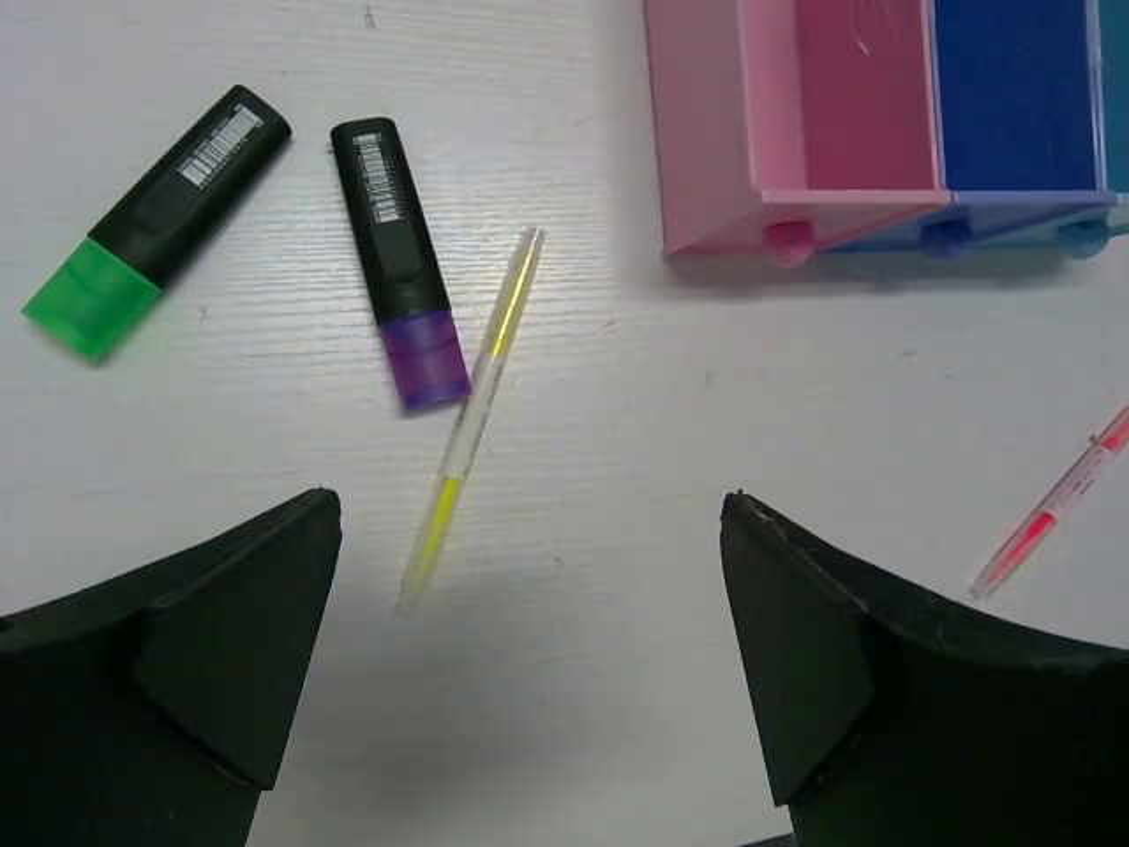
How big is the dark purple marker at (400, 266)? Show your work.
Actual size ≈ 10.4 cm
Edge pixels: (361, 121), (438, 403)
Apparent size = sqrt((438 - 361)^2 + (403 - 121)^2) = 292 px
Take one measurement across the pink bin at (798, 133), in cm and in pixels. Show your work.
Actual size ≈ 9.9 cm
Edge pixels: (656, 138), (934, 115)
Apparent size = sqrt((934 - 656)^2 + (138 - 115)^2) = 279 px
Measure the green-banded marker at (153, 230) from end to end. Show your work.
Actual size ≈ 10.4 cm
Edge pixels: (59, 340), (265, 103)
Apparent size = sqrt((265 - 59)^2 + (340 - 103)^2) = 314 px
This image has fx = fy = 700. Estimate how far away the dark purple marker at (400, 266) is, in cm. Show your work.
Depth = focal length * actual size / apparent size = 700 * 10.4 / 292 = 24.9 cm
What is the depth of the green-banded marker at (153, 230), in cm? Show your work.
Depth = focal length * actual size / apparent size = 700 * 10.4 / 314 = 23.2 cm
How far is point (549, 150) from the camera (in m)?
0.275
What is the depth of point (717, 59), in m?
0.232
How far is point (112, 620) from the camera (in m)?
0.078
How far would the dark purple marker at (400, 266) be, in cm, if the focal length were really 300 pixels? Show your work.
Depth = focal length * actual size / apparent size = 300 * 10.4 / 292 = 10.7 cm
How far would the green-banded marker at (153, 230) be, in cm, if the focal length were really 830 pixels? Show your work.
Depth = focal length * actual size / apparent size = 830 * 10.4 / 314 = 27.5 cm
